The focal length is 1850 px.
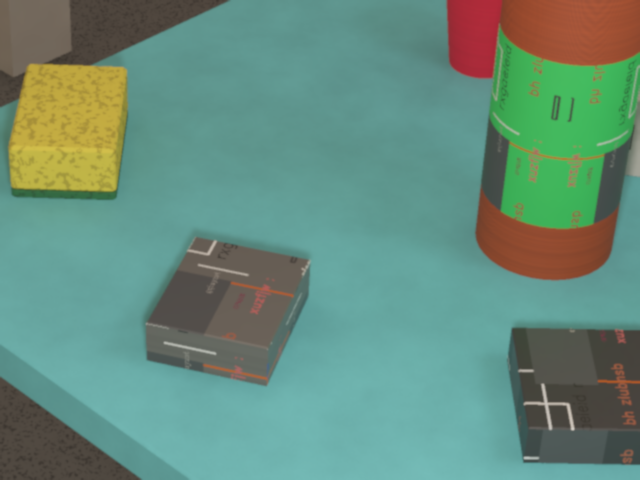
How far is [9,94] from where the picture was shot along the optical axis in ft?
10.068

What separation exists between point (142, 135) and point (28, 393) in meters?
0.247

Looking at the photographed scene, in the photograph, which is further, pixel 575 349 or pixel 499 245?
pixel 499 245

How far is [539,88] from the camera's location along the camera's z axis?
3.526 ft

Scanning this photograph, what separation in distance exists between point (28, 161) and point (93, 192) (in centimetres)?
4.7

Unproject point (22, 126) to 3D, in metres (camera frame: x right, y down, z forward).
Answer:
(-0.192, -0.073, 1.193)

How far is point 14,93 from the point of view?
10.078 feet

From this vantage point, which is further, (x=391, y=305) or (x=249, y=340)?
(x=391, y=305)

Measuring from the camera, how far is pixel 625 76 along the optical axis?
107.5cm

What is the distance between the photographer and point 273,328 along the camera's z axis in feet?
3.457

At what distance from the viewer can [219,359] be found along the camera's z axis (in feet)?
3.458

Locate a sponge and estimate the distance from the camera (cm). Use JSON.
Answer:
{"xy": [69, 132], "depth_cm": 118.9}

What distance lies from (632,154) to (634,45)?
0.602 feet

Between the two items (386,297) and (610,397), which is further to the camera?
(386,297)

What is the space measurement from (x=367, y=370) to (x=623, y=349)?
148 mm

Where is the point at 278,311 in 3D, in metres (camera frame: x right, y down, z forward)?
(-0.024, 0.041, 1.066)

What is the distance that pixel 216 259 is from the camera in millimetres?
1104

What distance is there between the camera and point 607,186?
3.677 ft
